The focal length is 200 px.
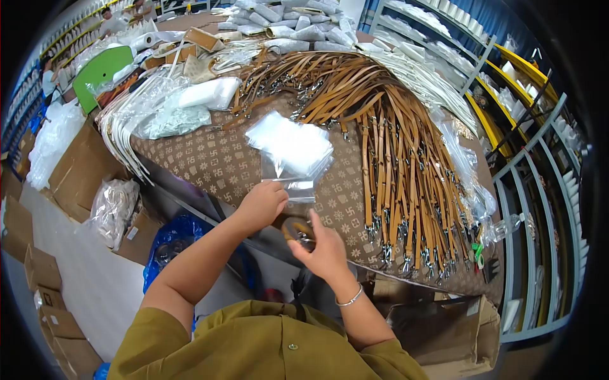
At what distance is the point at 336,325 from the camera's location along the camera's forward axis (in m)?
0.409

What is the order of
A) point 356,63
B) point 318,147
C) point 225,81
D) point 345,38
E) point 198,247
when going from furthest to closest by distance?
1. point 345,38
2. point 356,63
3. point 225,81
4. point 318,147
5. point 198,247

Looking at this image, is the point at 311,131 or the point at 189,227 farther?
the point at 189,227

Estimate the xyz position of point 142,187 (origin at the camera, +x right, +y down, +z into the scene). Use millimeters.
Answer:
(-920, -39, 892)

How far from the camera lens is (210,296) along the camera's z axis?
0.434 metres

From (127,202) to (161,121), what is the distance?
464 millimetres

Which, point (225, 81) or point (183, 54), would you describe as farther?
point (183, 54)

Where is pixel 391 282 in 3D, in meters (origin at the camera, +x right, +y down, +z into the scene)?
(0.468, 0.438, 0.813)

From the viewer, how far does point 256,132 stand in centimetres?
50.3

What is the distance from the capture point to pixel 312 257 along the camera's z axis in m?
0.326

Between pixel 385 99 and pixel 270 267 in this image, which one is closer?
pixel 385 99

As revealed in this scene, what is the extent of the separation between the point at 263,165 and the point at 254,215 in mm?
176

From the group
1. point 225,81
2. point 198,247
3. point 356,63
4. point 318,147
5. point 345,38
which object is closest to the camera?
point 198,247

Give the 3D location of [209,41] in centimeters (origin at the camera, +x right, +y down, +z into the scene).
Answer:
(-39.7, -69.3, 62.1)

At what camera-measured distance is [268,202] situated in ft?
1.164

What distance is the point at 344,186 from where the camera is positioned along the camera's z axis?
0.482 meters

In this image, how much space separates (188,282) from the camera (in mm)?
236

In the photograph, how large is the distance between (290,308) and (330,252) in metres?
0.212

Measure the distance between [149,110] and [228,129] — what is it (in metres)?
0.348

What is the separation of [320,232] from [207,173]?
0.305 metres

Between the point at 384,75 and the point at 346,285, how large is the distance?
29.32 inches

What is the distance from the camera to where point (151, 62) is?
24.75 inches

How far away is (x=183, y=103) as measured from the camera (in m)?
0.483
